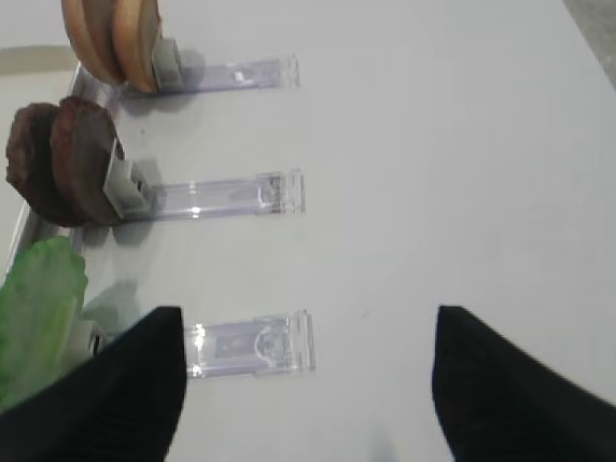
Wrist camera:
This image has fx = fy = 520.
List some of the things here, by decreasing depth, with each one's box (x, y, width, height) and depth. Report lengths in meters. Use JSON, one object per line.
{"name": "clear plastic holder", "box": [121, 38, 178, 61], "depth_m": 0.479}
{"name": "clear plastic holder", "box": [103, 140, 203, 82], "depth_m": 0.389}
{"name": "brown toy patty", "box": [51, 97, 70, 128], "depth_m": 0.346}
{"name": "brown toy patty", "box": [5, 103, 79, 124], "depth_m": 0.338}
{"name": "clear plastic holder", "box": [185, 311, 131, 68], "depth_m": 0.337}

